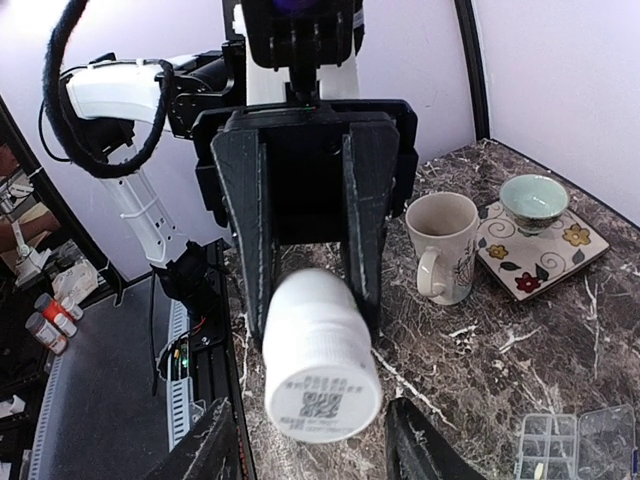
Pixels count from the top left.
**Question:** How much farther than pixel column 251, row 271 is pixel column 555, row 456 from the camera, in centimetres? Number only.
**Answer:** 14.7

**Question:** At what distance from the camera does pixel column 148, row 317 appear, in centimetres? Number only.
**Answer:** 64.9

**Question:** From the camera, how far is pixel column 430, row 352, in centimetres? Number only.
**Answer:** 41.4

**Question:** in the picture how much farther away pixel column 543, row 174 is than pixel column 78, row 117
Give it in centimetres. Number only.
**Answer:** 26.7

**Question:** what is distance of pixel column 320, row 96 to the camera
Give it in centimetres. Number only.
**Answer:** 14.8

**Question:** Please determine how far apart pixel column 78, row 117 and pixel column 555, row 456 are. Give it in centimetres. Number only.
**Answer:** 66.1

